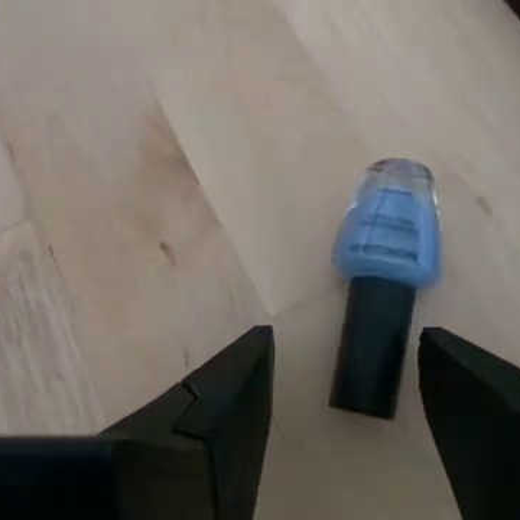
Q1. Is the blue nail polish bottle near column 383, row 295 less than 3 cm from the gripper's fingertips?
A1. yes

